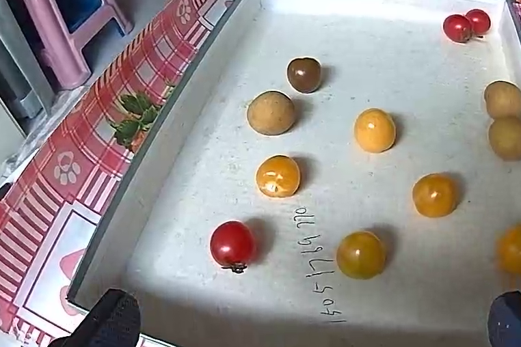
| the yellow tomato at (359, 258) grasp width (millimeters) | 21 |
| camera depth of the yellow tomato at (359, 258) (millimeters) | 177 |
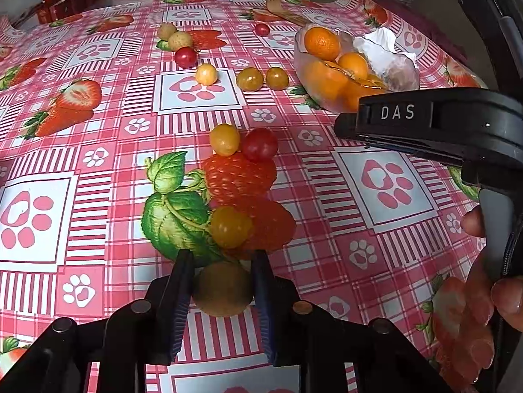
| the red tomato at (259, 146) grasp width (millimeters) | 21 |
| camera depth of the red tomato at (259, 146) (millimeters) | 159 |
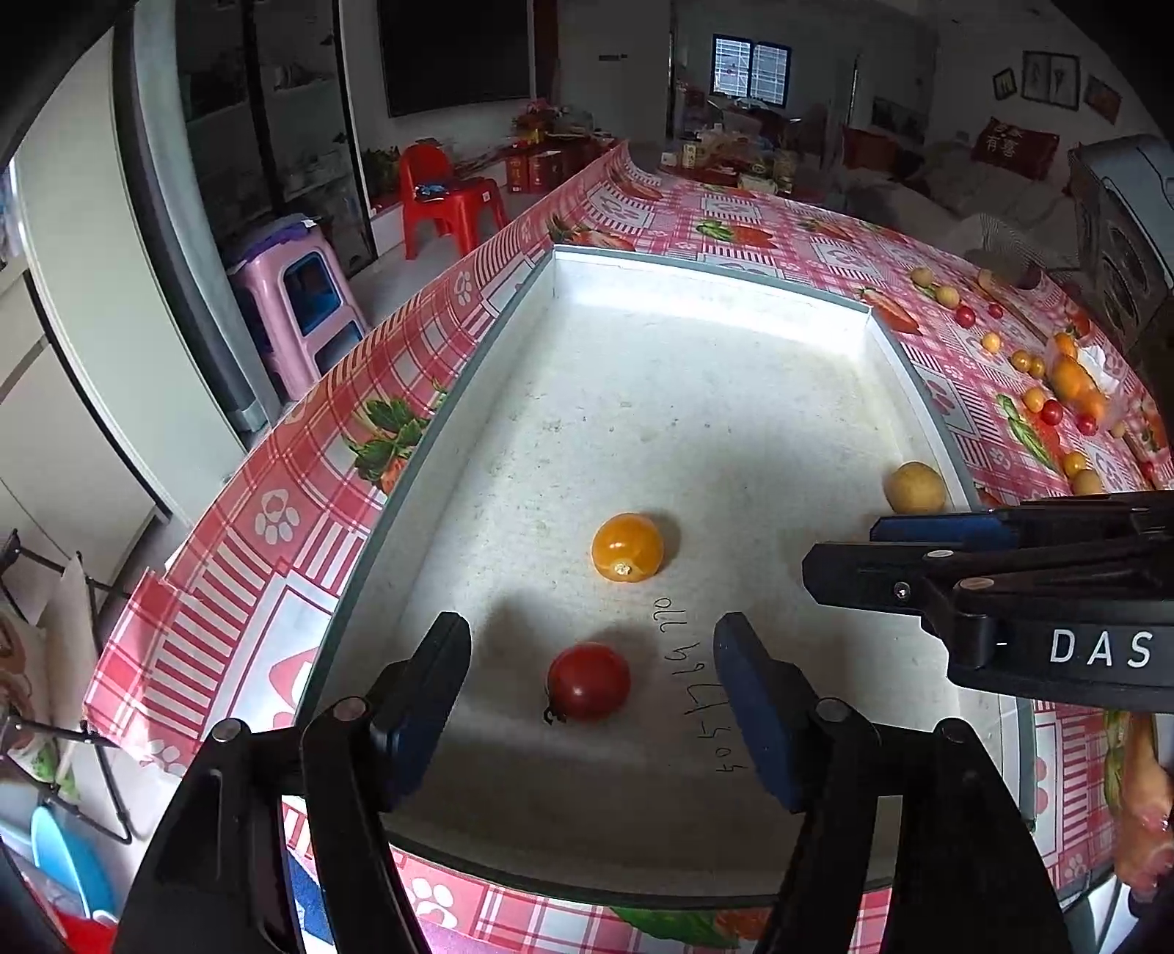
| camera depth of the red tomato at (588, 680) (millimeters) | 109 |
